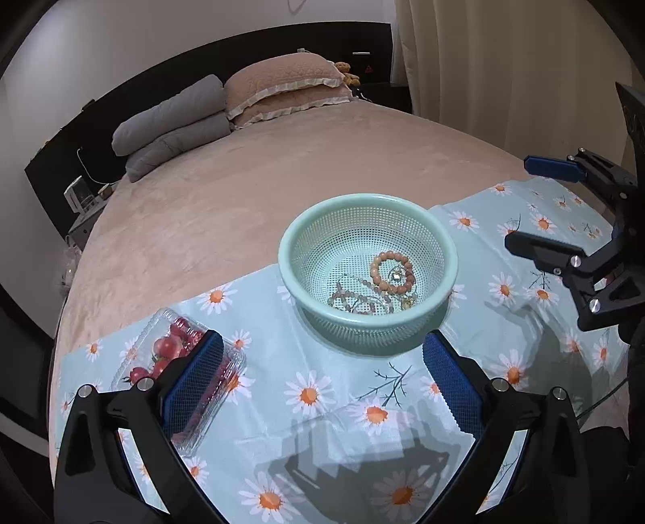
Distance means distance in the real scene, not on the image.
Question: I'm wondering how far the spot at pixel <327, 75> is from the spot at pixel <404, 419>.
Answer: 144.9 cm

Question: Please identify which of the spot at pixel <404, 419> and the spot at pixel <358, 115> is nearest the camera.
Answer: The spot at pixel <404, 419>

Question: the depth at the spot at pixel <327, 75>?
Answer: 107.0 cm

Question: depth from camera for the spot at pixel <272, 107>
Answer: 112.0 cm

Question: Let me know the depth of the spot at pixel <153, 224>.
Answer: 56.4 cm

Question: Compute the depth of the spot at pixel <134, 307> in camera coordinates.
Answer: 36.8 cm

